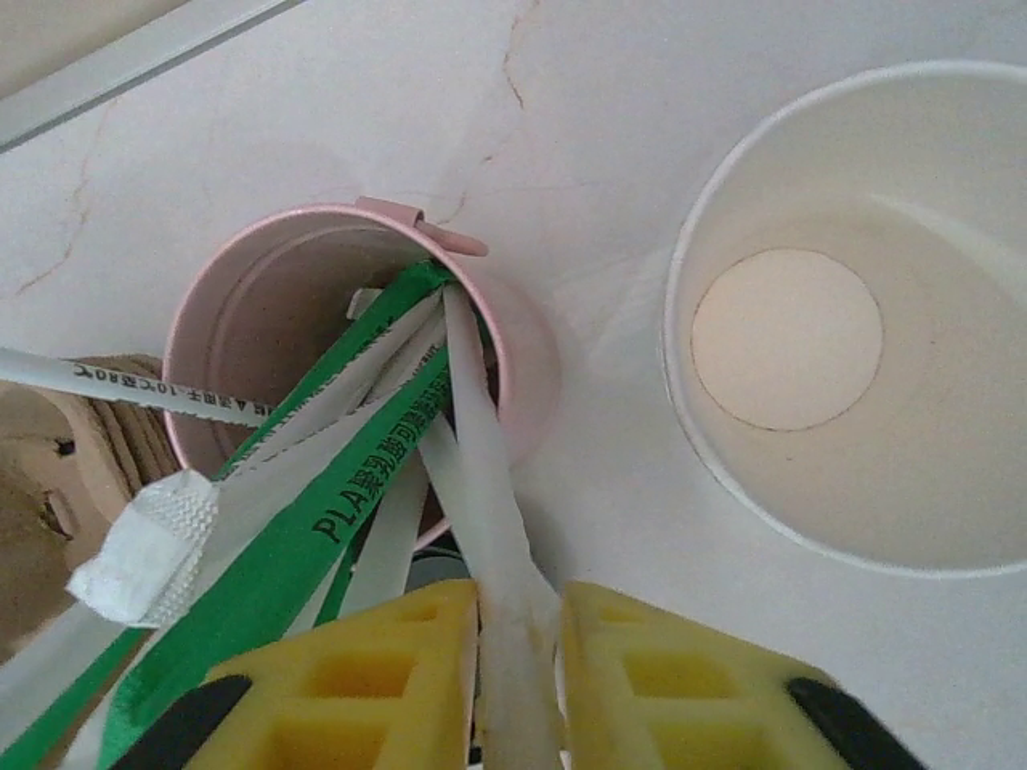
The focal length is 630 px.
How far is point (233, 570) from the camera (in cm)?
8.4
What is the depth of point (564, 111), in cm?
25.8
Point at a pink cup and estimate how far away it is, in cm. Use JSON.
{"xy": [262, 312], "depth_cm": 19.5}
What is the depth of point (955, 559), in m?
0.110
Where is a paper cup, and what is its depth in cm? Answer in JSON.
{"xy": [846, 316], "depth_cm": 20.4}
